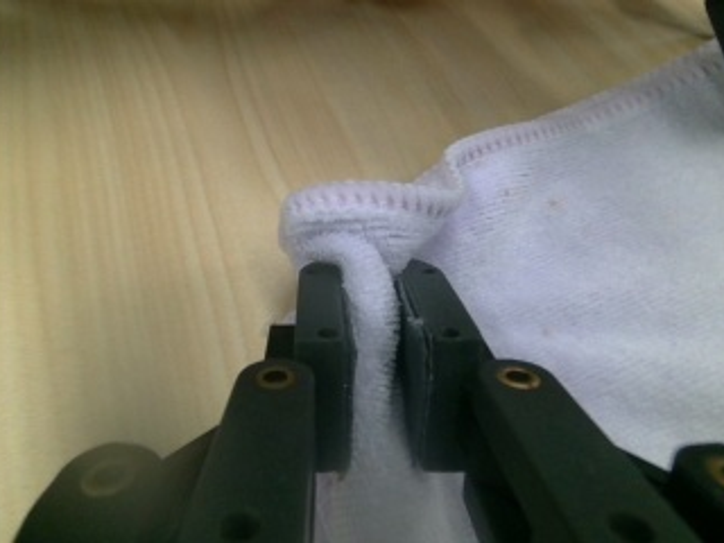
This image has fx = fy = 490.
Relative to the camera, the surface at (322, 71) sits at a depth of 0.173 meters.
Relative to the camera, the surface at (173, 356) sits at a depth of 0.119 meters.
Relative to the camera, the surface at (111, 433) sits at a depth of 0.110 meters.
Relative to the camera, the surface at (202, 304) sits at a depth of 0.125 meters.
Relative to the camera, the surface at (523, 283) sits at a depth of 0.120 meters.
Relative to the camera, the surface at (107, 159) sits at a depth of 0.148 meters.
